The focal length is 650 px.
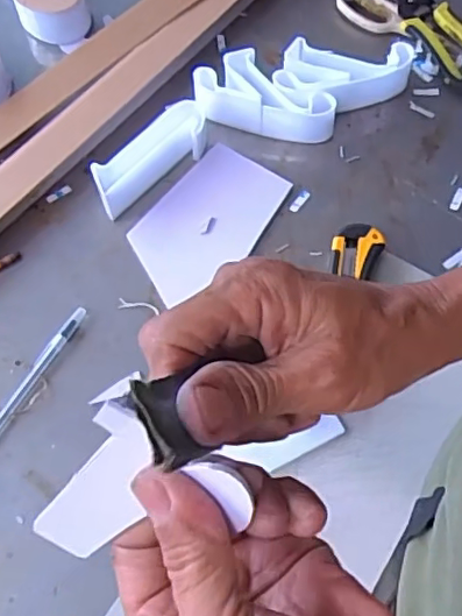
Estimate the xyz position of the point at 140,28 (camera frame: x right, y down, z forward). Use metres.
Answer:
(-0.094, -0.291, 0.661)

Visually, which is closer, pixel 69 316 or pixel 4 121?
pixel 69 316

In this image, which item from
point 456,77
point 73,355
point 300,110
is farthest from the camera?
point 456,77

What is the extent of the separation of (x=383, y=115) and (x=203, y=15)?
22.5 centimetres

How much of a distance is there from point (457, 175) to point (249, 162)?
0.643ft

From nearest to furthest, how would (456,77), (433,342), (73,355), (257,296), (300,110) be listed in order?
(257,296) < (433,342) < (73,355) < (300,110) < (456,77)

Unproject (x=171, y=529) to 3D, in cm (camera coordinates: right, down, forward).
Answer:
(-1.9, 7.1, 21.6)

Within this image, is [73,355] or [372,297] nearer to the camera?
[372,297]

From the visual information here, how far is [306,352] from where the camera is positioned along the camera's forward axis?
23.9 centimetres

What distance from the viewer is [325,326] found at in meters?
0.242

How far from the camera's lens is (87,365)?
1.760ft

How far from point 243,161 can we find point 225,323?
40.5 cm

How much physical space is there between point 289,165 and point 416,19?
22.1 centimetres

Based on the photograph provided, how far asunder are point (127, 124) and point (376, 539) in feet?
1.430

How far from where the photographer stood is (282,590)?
0.247 meters

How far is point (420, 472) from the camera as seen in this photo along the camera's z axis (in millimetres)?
485

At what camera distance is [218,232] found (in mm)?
582

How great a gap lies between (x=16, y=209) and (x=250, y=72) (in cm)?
25.7

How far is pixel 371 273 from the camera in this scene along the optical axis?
551 millimetres

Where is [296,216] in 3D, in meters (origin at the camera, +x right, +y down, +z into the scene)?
(0.060, -0.084, 0.593)

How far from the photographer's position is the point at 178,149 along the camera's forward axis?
0.602 metres

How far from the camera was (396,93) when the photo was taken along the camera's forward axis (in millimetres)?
647

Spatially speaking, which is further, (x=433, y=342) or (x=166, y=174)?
(x=166, y=174)
